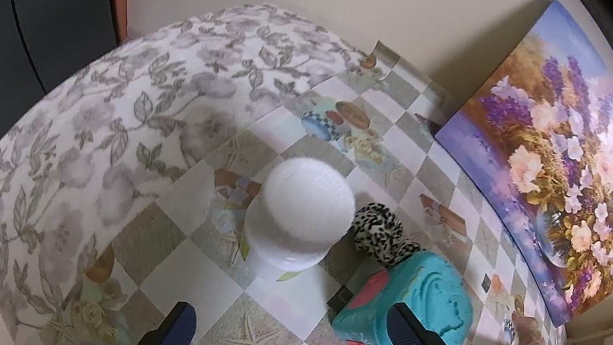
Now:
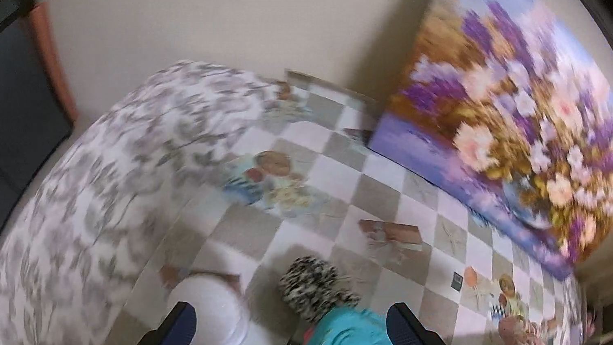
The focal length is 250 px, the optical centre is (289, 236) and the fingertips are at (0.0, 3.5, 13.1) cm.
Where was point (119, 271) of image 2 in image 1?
[162, 162]
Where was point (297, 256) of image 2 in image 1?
[369, 201]
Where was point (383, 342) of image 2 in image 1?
[460, 296]
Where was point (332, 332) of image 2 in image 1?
[423, 271]
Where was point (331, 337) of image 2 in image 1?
[423, 276]
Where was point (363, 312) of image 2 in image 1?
[445, 262]
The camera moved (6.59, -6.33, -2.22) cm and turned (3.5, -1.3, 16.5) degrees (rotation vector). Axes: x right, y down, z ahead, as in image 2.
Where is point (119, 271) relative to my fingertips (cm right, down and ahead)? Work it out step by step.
Match in image 1: (162, 162)
Lens distortion: too large to triangulate
Estimated depth ≈ 24.2 cm
Right of the camera ≈ -19.9 cm
Down from the camera ≈ 4.2 cm
From the fingertips = (right, down, depth) − fingertips = (-19.9, 4.2, 24.2) − (0.0, 3.5, 13.1) = (-19.9, 0.7, 11.1) cm
Between the fingers? no
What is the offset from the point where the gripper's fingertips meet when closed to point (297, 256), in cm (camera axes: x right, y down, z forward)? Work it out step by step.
Match in image 1: (369, 201)
Lens distortion: small
Without the rotation = (369, 201) rotated by (-3.5, 1.3, -16.5) degrees = (363, 194)
Shift in x = 363 − 297 = 66 px
Pixels from centre = 363 − 289 = 74 px
Depth = (focal length × move right − pixels from centre × move ahead) / shift = (250 × 6.59 − 74 × (-2.22)) / 66 = (1647.5 − (-164.28)) / 66 = 1811.78 / 66 = 27.5 cm
Right of the camera = (x − centre x) × depth / focal length = (297 − 289) × 27.5 / 250 = 0.9 cm
Down from the camera = (y − centre y) × depth / focal length = (256 − 236) × 27.5 / 250 = 2.2 cm
From the fingertips = (right, down, depth) − fingertips = (0.9, 2.2, 27.5) − (0.0, 3.5, 13.1) = (0.9, -1.3, 14.4) cm
Between the fingers? no
